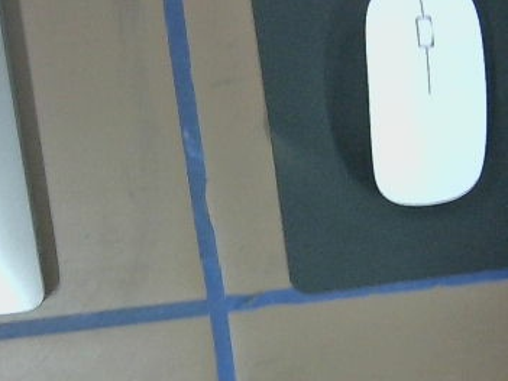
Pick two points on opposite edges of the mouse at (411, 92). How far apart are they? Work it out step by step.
Actual size ≈ 5.8 cm
Opposite edges: (368, 94), (485, 89)
Size in pixels = √((485 − 368)² + (94 − 89)²) = 117 px
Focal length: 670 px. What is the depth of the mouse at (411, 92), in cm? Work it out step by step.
Distance from the camera = focal length × actual size ÷ size in pixels = 670 × 5.8 ÷ 117 = 33.2 cm
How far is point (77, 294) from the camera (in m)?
0.369
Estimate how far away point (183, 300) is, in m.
0.370
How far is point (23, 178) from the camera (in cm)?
35.0
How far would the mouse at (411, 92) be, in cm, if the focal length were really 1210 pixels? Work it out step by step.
Distance from the camera = focal length × actual size ÷ size in pixels = 1210 × 5.8 ÷ 117 = 60.0 cm
